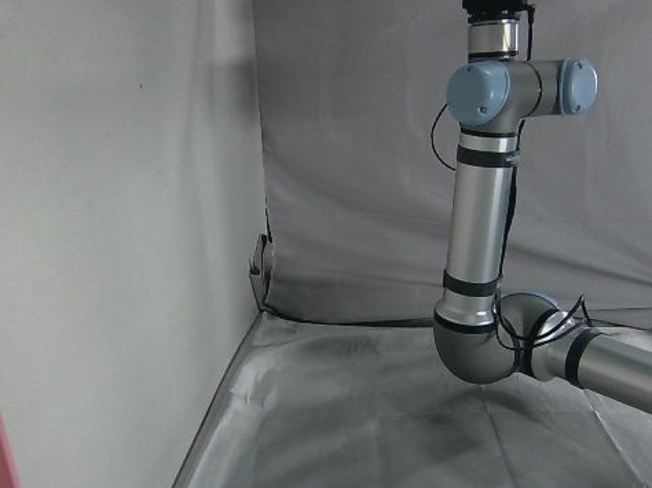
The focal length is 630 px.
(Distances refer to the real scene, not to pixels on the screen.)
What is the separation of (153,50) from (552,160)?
0.85m

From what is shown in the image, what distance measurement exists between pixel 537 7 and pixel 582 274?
0.55 metres

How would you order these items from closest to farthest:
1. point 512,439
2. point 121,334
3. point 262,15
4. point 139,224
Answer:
point 121,334, point 139,224, point 512,439, point 262,15

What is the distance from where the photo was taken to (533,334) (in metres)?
0.94

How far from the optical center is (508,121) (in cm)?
79.3

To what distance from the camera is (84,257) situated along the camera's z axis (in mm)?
591

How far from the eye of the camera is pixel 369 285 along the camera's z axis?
54.54 inches

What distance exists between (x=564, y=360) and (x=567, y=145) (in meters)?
0.53

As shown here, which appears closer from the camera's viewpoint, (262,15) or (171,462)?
(171,462)

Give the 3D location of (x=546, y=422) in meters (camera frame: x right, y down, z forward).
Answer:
(0.357, 0.290, 1.006)

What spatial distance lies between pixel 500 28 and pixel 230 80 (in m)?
0.46

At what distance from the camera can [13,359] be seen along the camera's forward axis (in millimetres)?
480

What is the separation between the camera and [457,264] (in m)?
0.87

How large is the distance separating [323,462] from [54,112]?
24.03 inches

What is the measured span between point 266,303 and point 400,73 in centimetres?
54.3

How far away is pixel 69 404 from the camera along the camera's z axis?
22.13 inches

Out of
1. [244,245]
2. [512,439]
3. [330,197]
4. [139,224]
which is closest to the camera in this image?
[139,224]

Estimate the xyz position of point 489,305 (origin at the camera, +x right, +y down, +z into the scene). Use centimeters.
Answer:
(23.0, 8.7, 88.6)

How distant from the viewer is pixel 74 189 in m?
0.58

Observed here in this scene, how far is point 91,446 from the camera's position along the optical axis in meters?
0.60

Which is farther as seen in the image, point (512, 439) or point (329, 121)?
point (329, 121)

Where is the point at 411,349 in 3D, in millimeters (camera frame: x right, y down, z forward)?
(170, 210, 1244)

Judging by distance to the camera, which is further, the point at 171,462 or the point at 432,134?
the point at 432,134
